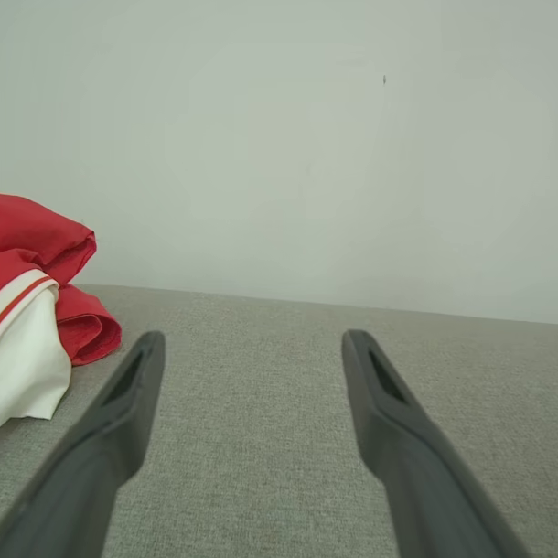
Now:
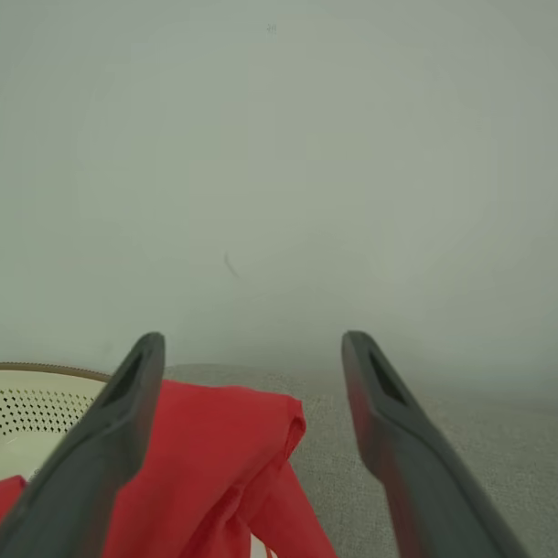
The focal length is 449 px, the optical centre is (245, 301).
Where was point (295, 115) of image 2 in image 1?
[114, 106]
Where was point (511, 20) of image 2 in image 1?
[235, 45]
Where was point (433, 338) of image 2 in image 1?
[230, 267]
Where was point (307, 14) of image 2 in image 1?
[115, 40]
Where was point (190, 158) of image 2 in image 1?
[43, 138]
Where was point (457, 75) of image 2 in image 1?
[210, 78]
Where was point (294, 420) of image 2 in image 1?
[80, 232]
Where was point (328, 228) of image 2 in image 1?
[146, 186]
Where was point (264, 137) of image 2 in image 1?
[95, 121]
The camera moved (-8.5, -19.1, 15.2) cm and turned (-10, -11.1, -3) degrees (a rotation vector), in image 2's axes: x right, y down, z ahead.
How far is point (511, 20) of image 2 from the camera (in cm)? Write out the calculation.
In image 1: (235, 45)
Lens distortion: too large to triangulate
Depth by eye ≈ 30.6 cm
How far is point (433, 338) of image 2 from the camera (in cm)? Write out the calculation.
In image 1: (230, 267)
Lens distortion: small
With the camera's turn undone = (230, 267) rotated by (10, 11.1, 3) degrees = (323, 187)
Parallax in y = 187 - 338 = -151 px
Pixels from centre = 187 - 301 = -114 px
Depth = (focal length × move down - pixels from centre × move ahead) / parallax = (449 × (-19.1) - (-114) × 15.2) / (-151) = (-8575.9 - (-1732.8)) / (-151) = -6843.1 / (-151) = 45.3 cm
